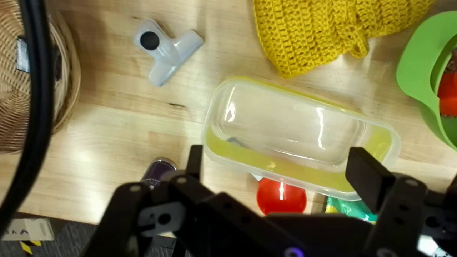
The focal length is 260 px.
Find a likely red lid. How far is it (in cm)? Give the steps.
Position in the image: (281, 197)
Edge pixels: (256, 195), (306, 203)
Apparent span = sqrt((306 - 256)^2 + (203 - 195)^2) = 51 px
Physical span: about 7.4 cm
Depth = focal length * physical span / apparent span = 260 * 7.4 / 51 = 37.7 cm
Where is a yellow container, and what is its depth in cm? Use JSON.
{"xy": [296, 134], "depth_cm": 38.7}
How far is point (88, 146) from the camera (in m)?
0.41
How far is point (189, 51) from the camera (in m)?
0.33
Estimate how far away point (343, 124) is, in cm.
37.8
